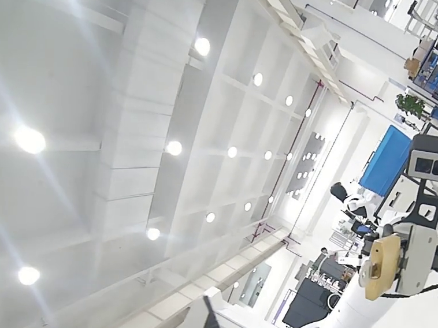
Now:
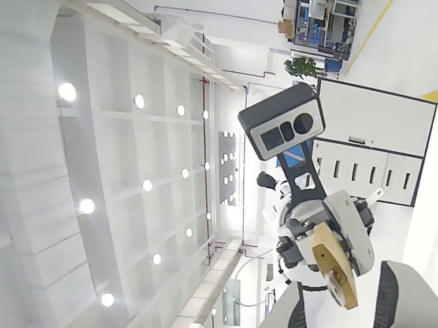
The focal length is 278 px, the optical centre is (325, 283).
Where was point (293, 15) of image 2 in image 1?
[422, 58]
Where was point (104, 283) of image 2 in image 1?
[157, 219]
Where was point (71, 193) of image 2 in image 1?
[167, 132]
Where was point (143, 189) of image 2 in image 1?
[227, 154]
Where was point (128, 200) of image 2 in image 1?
[210, 158]
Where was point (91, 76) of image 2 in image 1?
[227, 41]
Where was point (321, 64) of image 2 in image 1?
[429, 109]
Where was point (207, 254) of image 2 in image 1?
[254, 232]
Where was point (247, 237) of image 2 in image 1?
[295, 232]
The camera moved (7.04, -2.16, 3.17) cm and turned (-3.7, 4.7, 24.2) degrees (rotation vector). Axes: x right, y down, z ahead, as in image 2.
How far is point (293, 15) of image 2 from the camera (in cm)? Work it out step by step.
Match in image 1: (422, 58)
Lens distortion: too large to triangulate
Depth by eye ≈ 433.4 cm
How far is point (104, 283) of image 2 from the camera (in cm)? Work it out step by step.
Match in image 1: (157, 219)
Lens distortion: too large to triangulate
Depth by eye ≈ 392.3 cm
